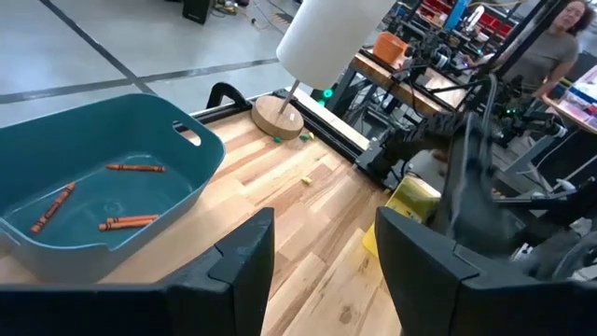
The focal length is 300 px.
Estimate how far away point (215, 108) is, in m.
0.741
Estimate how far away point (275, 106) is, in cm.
81.4
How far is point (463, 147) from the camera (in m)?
0.377
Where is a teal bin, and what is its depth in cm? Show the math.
Location: (59, 148)
Edges: (89, 104), (127, 256)
Apparent size = sqrt((127 - 89)^2 + (256 - 104)^2) = 157 px
Physical size: about 22.0 cm
Depth = focal length * physical size / apparent size = 300 * 22.0 / 157 = 42.0 cm
